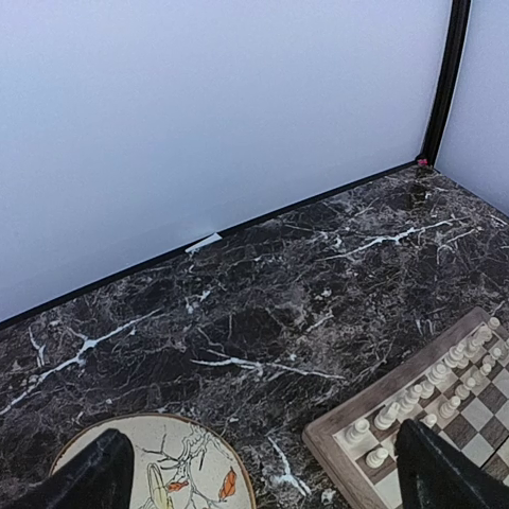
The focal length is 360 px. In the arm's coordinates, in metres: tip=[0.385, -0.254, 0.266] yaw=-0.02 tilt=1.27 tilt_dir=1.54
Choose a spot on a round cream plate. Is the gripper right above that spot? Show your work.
Round cream plate: at (187, 469)
Going straight down, the gripper lands: below the image
Gap right in the image ≈ -0.065 m
Gap up in the image ≈ 0.059 m
Image right, in the arm's axes = (cos(yaw), sin(yaw)) = (cos(-0.02), sin(-0.02)) = (1.000, -0.020)
Image up, in the arm's axes = (-sin(yaw), cos(yaw)) = (0.020, 1.000)
Move = gap right * image right + gap up * image up = -0.065 * (1.000, -0.020) + 0.059 * (0.020, 1.000) = (-0.064, 0.060) m
New position = tip + move = (0.385, -0.254) + (-0.064, 0.060) = (0.321, -0.194) m
Distance to move = sqrt((-0.064)^2 + 0.060^2) = 0.088 m
Lined up (within 0.02 m)? 0.088 >= 0.02, so no
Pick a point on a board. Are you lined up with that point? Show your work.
Board: at (495, 414)
Going straight down, the gripper lands: below the image
Gap right in the image ≈ 0.254 m
Gap up in the image ≈ 0.084 m
Image right, in the arm's axes = (cos(yaw), sin(yaw)) = (cos(-0.02), sin(-0.02)) = (1.000, -0.020)
Image up, in the arm's axes = (-sin(yaw), cos(yaw)) = (0.020, 1.000)
Move = gap right * image right + gap up * image up = 0.254 * (1.000, -0.020) + 0.084 * (0.020, 1.000) = (0.256, 0.079) m
New position = tip + move = (0.385, -0.254) + (0.256, 0.079) = (0.641, -0.175) m
Distance to move = sqrt(0.256^2 + 0.079^2) = 0.268 m
Lined up (within 0.02 m)? 0.268 >= 0.02, so no
